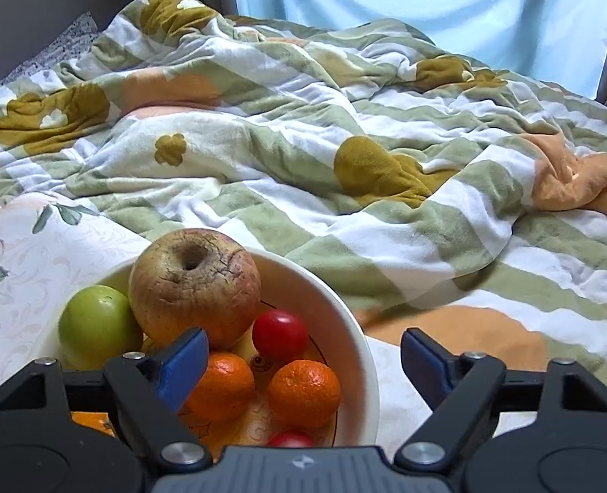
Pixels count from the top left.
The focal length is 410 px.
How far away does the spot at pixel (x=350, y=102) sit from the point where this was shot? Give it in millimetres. about 737 mm
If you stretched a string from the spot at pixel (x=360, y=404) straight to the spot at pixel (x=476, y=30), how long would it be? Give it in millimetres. about 1268 mm
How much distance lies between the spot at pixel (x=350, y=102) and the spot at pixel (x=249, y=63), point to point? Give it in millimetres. about 228 mm
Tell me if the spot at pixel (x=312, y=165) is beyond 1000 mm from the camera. no
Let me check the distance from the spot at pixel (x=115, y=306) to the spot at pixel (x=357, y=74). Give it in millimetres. about 793 mm
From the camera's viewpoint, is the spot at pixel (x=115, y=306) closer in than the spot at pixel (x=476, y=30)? yes
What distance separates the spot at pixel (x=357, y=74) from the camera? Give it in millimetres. about 843 mm
